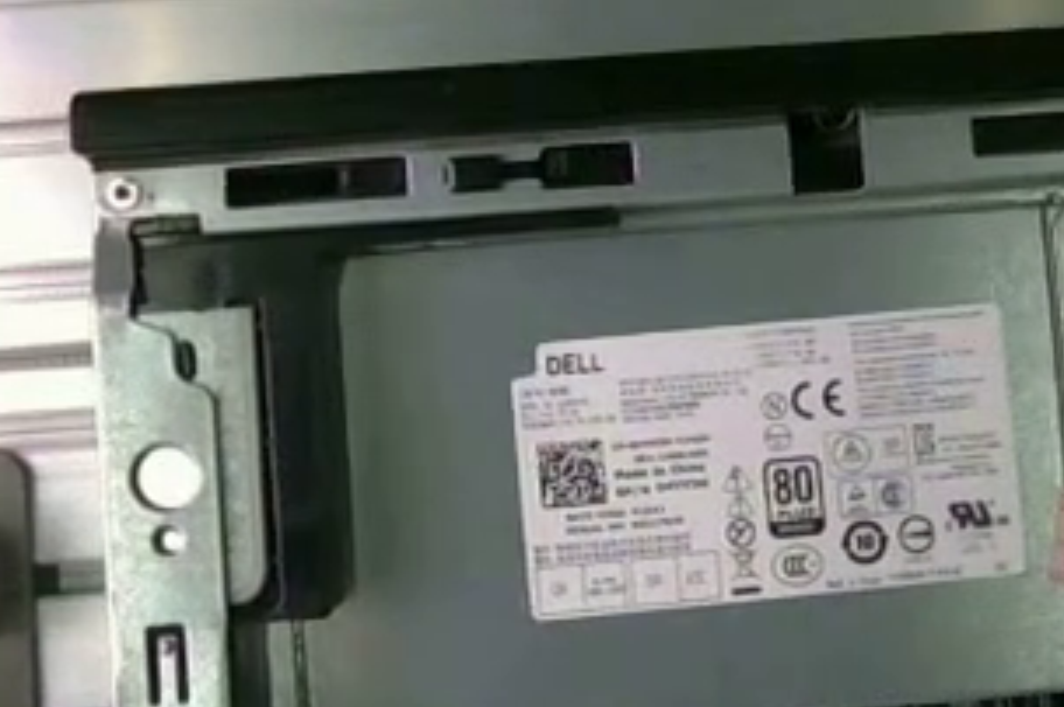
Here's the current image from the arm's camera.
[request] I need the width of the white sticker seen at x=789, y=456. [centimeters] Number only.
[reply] 4.2
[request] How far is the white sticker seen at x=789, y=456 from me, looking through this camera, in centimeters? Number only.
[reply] 21.5
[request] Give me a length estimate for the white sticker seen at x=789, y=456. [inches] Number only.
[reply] 3.0
